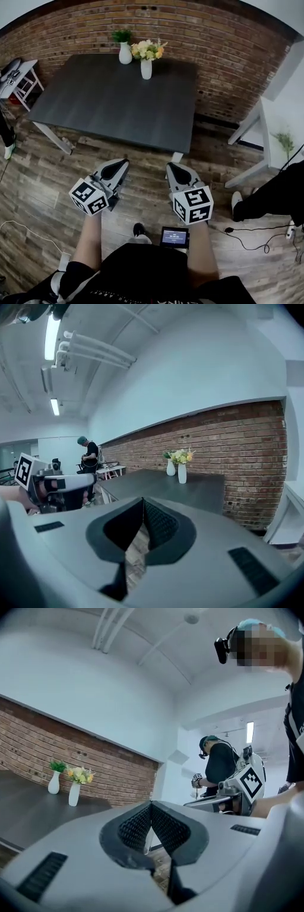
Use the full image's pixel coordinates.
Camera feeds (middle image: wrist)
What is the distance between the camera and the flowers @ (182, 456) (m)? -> The flowers @ (182, 456) sits about 0.738 meters away.
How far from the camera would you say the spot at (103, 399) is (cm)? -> The depth is 222.7 centimeters.
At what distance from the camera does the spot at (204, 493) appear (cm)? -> That's 58.1 centimeters.
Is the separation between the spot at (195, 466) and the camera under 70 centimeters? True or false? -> False.
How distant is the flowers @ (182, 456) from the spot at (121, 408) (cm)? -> About 157.7 centimeters.
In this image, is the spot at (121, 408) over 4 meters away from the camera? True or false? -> False.
